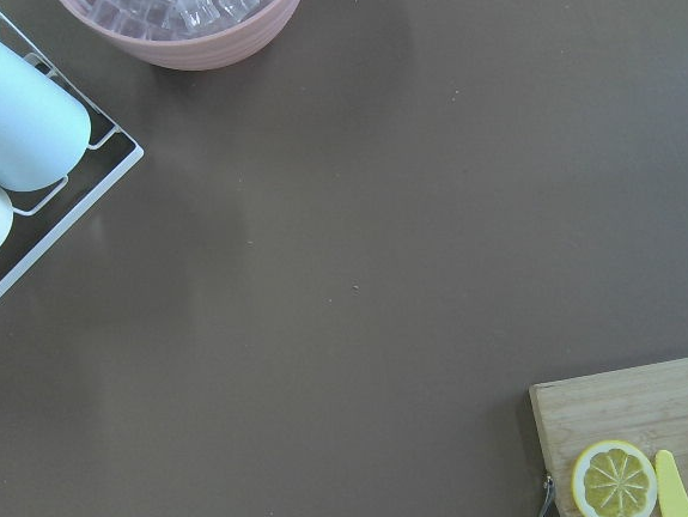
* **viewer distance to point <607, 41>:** 47.1 centimetres
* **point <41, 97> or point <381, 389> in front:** point <41, 97>
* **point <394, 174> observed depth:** 44.9 centimetres
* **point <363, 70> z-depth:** 46.7 centimetres
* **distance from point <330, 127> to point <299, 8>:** 11.3 centimetres
